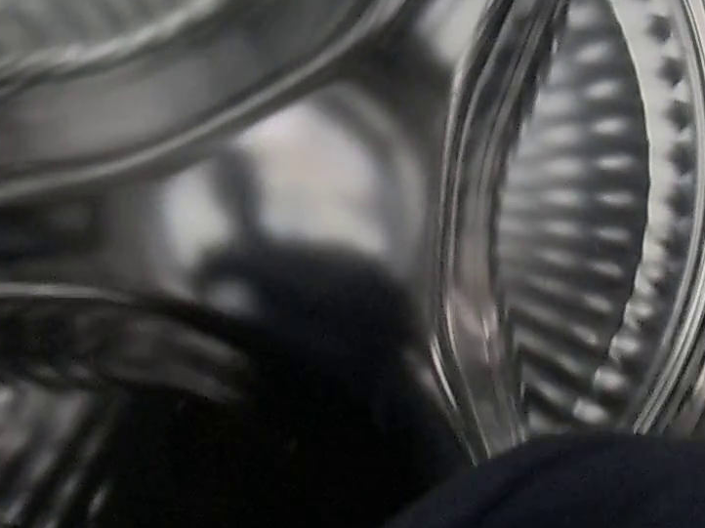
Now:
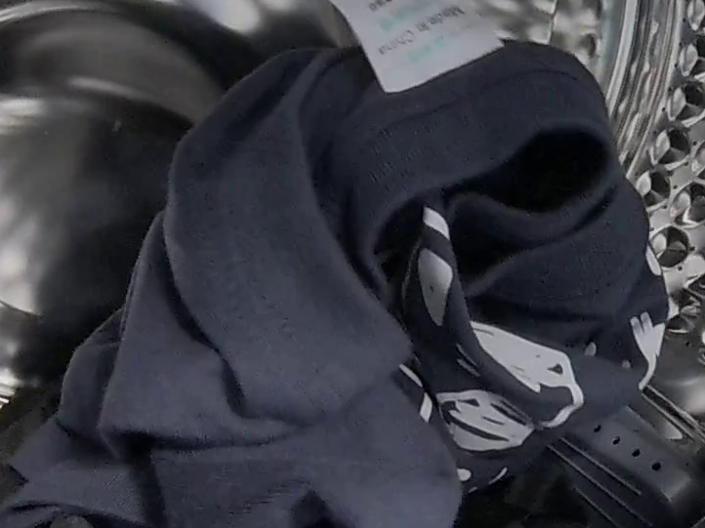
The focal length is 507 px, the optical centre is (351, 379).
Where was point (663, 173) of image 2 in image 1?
out of view
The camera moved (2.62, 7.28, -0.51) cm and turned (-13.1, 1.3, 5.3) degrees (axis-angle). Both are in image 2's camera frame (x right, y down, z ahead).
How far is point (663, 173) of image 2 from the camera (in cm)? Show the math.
Same point in image 1: out of view, so can't triangulate
Estimated depth ≈ 24.8 cm
